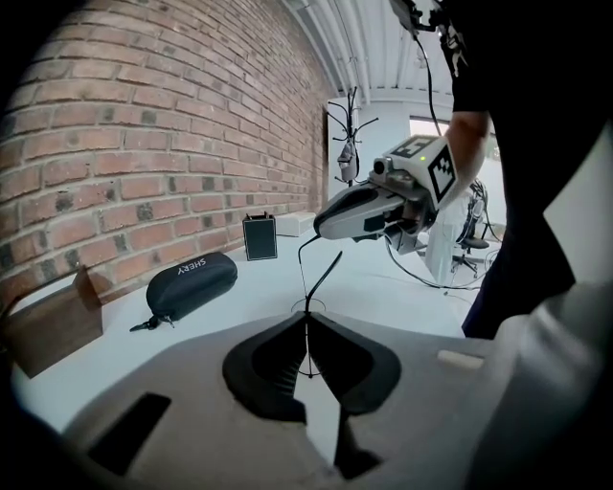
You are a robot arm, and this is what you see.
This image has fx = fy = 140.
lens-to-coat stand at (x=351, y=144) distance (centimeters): 88.3
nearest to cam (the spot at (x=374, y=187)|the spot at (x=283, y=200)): spot at (x=374, y=187)
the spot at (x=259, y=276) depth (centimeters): 31.7
